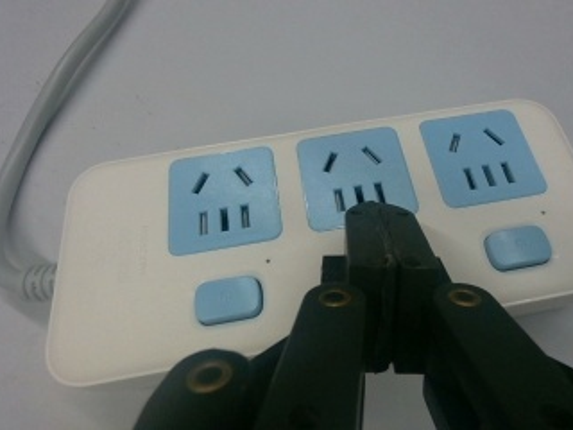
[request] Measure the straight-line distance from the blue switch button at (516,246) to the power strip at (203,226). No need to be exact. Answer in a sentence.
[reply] Measured in 3D, the distance from the blue switch button at (516,246) to the power strip at (203,226) is 9 cm.
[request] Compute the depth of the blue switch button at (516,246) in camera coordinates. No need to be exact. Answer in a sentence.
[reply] From the viewpoint of this photo, the blue switch button at (516,246) is 11 cm away.
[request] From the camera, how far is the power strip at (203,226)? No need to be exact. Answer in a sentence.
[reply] The distance between the lens and the power strip at (203,226) is 12 cm.
